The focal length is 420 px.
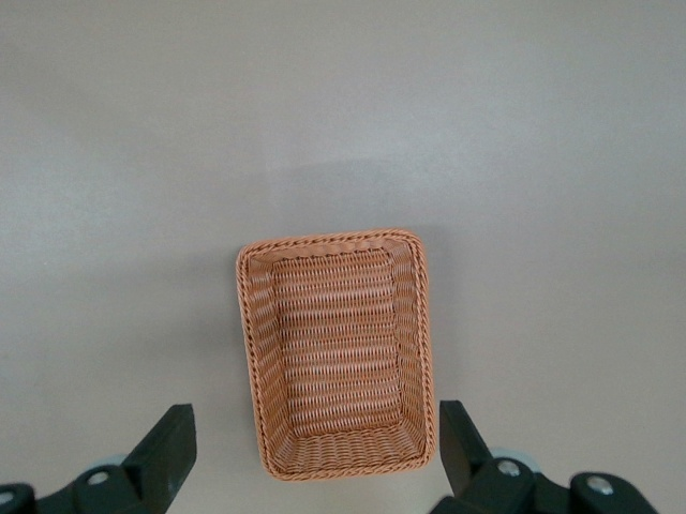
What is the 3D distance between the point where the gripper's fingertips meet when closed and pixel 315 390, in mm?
469

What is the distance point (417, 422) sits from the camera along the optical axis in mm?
587

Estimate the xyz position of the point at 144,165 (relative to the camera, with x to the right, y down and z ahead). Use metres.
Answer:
(-0.280, -0.130, 0.574)

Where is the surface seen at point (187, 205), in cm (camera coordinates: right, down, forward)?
(-22.3, -7.5, 58.2)

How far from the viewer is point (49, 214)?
1.910 ft

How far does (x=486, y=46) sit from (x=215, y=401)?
0.631m

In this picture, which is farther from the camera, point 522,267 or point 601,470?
point 601,470

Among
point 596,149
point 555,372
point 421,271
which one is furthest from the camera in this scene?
point 555,372

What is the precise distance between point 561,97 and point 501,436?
499mm

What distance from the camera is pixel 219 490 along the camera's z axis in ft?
2.090

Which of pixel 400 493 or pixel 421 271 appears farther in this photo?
pixel 400 493

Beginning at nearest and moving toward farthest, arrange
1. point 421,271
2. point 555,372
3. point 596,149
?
point 421,271 → point 596,149 → point 555,372

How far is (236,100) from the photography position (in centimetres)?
56.2

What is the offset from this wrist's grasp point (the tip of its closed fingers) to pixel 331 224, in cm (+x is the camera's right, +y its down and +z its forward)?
(-0.9, -10.8, 42.2)

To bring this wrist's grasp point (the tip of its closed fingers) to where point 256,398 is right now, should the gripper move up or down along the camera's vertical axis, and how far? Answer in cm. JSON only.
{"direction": "down", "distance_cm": 12.8}

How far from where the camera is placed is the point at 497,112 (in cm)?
56.4

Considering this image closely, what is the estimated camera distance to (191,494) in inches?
25.12

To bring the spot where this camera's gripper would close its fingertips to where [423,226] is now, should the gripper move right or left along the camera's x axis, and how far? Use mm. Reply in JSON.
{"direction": "right", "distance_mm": 121}

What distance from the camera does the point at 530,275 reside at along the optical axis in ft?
1.953

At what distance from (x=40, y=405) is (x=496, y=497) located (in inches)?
29.13

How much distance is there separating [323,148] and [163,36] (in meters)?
0.259

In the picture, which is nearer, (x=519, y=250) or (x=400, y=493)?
(x=519, y=250)

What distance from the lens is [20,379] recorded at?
0.613m

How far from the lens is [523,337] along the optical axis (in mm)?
608

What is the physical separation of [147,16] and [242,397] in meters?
0.547

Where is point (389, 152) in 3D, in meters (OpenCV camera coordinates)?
(0.061, -0.146, 0.572)

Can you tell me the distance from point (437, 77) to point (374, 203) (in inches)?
7.45
